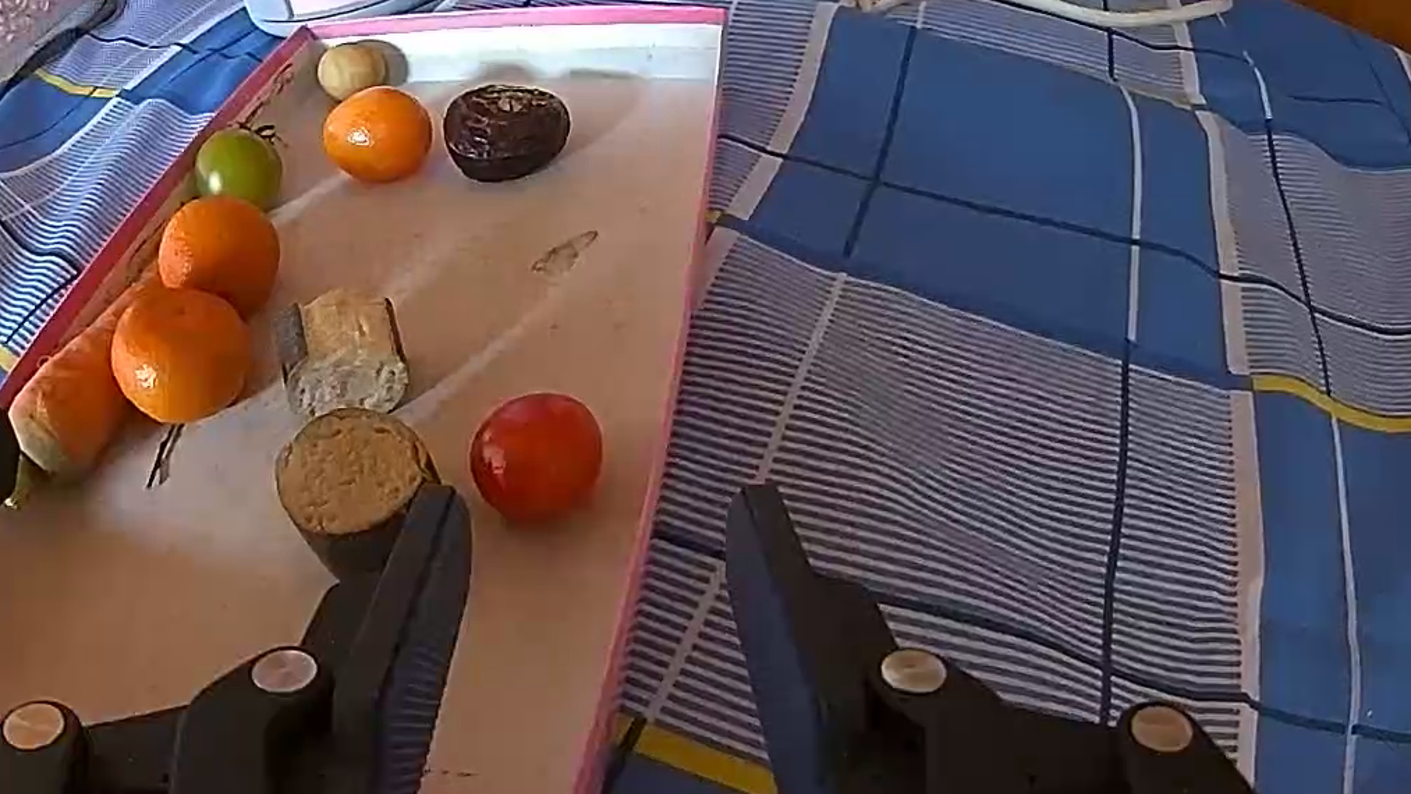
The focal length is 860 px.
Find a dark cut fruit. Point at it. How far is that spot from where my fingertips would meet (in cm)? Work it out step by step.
Where the fingertips would meet: at (602, 514), depth ≈ 12.9 cm
Dark cut fruit: at (502, 133), depth ≈ 28.3 cm
Ahead = object depth − fingertip depth = 28.3 − 12.9 = 15.4 cm
Right of the fingertips ≈ -3.2 cm
Down from the fingertips ≈ -8.5 cm
Distance = √(ahead² + right² + down²) = √(15.4² + (-3.2)² + (-8.5)²) = 17.9 cm
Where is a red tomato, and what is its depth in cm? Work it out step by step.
Location: (532, 460)
Edges: (473, 478), (600, 436)
Apparent span = √((600 − 473)² + (478 − 436)²) = 134 px
Real span ≈ 3.0 cm
Depth = focal length × real span / apparent span = 860 × 3.0 / 134 = 19.3 cm
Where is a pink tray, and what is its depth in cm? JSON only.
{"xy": [114, 592], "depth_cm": 18.7}
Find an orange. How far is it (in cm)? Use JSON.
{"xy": [215, 245], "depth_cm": 23.7}
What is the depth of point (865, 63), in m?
0.321
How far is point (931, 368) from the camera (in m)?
0.225
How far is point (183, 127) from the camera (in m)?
0.366
